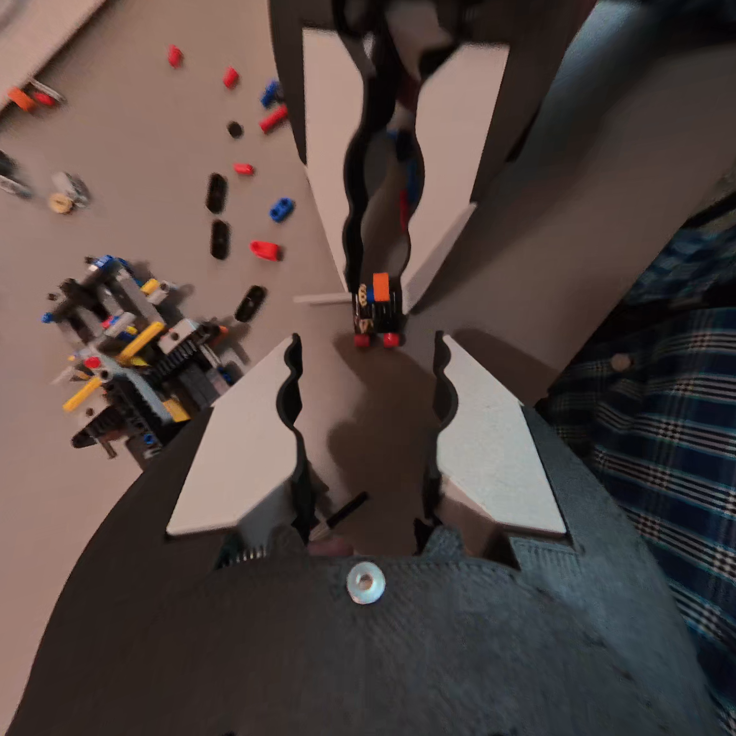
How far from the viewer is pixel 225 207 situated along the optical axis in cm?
19.0

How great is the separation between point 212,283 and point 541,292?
190 millimetres

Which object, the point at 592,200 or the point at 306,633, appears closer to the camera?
the point at 306,633

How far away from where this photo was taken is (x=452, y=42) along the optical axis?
0.106m

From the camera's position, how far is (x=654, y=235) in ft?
0.539

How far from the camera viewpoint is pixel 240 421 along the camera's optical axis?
85 mm

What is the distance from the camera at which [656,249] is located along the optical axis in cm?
16.4

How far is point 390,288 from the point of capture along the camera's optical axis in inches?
6.74

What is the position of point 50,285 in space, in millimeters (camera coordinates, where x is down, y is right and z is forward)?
(-52, -203, 197)

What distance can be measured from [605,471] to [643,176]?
15.8 centimetres

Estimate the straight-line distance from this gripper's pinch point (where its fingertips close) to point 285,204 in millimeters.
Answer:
102

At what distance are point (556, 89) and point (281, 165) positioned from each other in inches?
6.45

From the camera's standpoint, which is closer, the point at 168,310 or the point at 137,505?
the point at 137,505

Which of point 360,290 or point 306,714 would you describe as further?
point 360,290

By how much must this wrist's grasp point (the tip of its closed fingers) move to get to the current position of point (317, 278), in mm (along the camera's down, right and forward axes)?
(-37, -30, 30)

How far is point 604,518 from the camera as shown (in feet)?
0.203

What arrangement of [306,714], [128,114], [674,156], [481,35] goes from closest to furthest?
[306,714] < [481,35] < [674,156] < [128,114]

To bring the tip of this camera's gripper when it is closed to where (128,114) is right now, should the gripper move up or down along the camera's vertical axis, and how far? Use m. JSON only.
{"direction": "up", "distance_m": 0.149}

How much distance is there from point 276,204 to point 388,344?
106 millimetres

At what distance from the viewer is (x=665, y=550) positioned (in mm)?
118

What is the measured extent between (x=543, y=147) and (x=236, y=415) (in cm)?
21.2

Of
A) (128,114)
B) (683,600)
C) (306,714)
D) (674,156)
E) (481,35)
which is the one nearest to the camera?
(306,714)

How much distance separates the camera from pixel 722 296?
0.430 ft

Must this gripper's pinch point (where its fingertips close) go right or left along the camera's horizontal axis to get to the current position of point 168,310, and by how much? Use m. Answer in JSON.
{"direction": "left", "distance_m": 0.122}

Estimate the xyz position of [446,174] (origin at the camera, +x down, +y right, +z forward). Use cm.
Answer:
(-7.0, 2.8, 11.1)

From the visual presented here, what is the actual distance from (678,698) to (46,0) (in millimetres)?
425

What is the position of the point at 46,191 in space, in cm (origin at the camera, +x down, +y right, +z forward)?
(-11.5, -21.1, 20.2)
